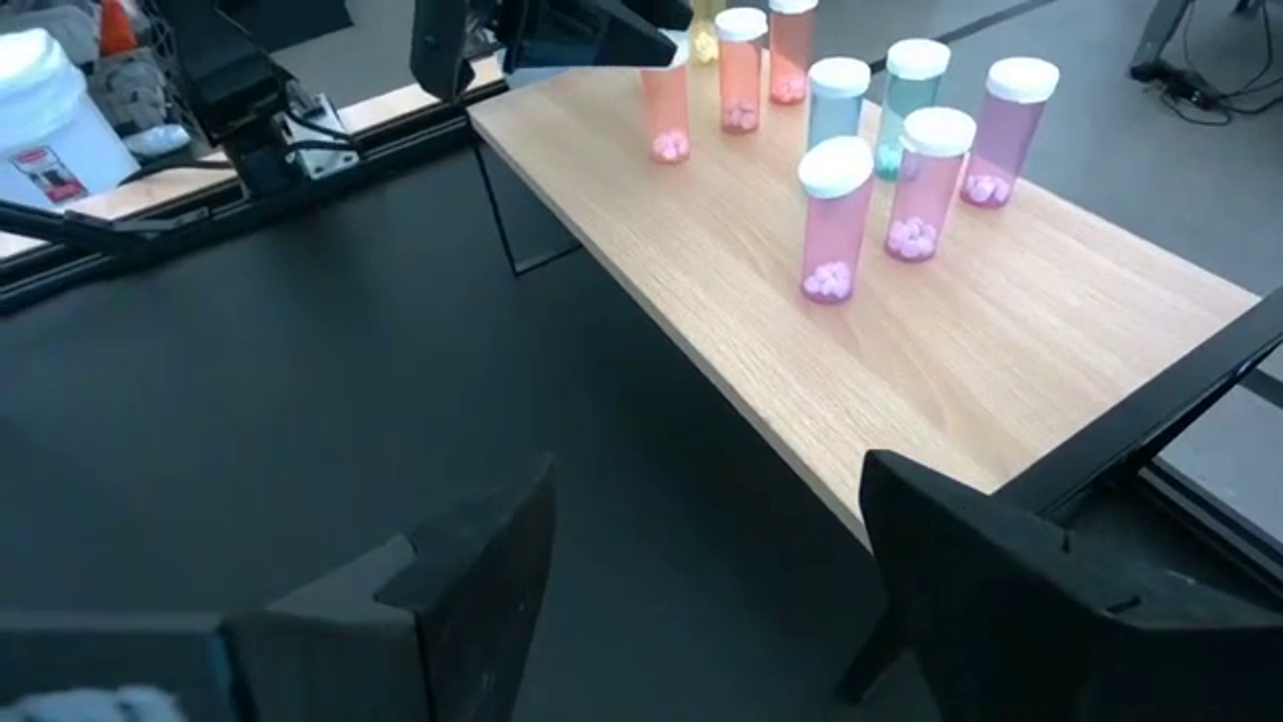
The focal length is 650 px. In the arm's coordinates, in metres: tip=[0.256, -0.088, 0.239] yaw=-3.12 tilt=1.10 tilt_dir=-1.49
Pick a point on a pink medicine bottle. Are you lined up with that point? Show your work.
Pink medicine bottle: at (746, 107)
Going straight down, the gripper lands: below the picture
Error right in the picture: about 0.037 m
Error up in the picture: about 0.296 m
Picture right, in the arm's axes = (cos(yaw), sin(yaw)) = (cos(-3.12), sin(-3.12)) = (-1.000, -0.022)
Picture up, in the arm's axes = (-sin(yaw), cos(yaw)) = (0.022, -1.000)
Move = error right * picture right + error up * picture up = 0.037 * (-1.000, -0.022) + 0.296 * (0.022, -1.000) = (-0.030, -0.297) m
Target = tip + move = (0.256, -0.088) + (-0.030, -0.297) = (0.226, -0.385) m
Distance to move = sqrt((-0.030)^2 + (-0.297)^2) = 0.299 m
Lined up (within 0.02 m)? 0.299 >= 0.02, so no
